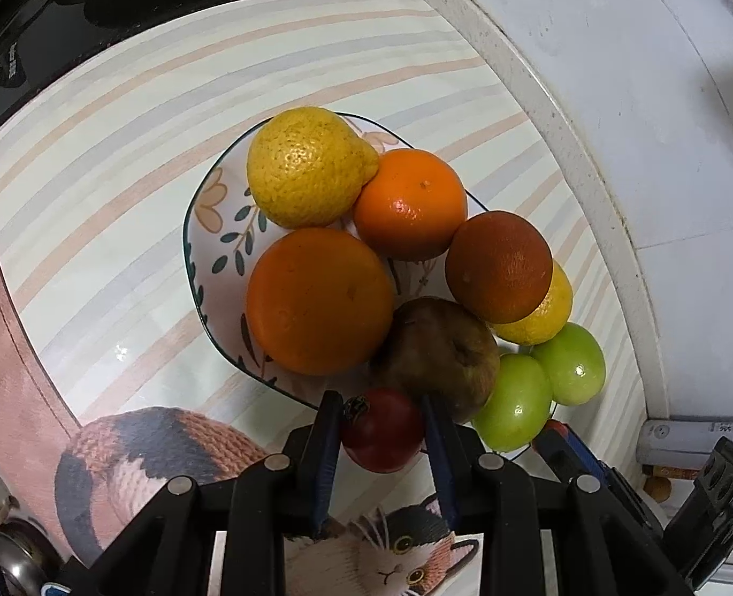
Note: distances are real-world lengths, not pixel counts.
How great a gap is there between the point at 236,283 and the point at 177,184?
0.233 feet

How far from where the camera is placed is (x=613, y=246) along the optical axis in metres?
0.318

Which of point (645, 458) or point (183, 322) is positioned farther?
point (645, 458)

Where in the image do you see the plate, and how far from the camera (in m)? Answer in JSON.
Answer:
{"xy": [201, 217], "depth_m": 0.134}

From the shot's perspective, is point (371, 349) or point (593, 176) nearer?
point (371, 349)

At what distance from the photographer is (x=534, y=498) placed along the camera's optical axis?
0.058 metres

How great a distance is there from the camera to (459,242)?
5.69 inches

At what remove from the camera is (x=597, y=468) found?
6.02 inches

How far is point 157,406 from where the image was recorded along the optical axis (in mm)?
136

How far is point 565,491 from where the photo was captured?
0.062 m

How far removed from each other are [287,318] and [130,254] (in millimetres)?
103

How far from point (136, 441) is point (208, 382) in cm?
5.5

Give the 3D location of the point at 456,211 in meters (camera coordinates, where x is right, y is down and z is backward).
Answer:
(0.046, -0.045, -0.160)

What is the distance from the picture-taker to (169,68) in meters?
0.153

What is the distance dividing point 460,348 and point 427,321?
19 mm

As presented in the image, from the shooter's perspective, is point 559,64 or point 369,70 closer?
point 369,70

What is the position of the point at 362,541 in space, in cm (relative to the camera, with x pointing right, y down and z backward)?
(-0.4, 15.6, -16.8)

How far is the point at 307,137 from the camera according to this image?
11.8cm
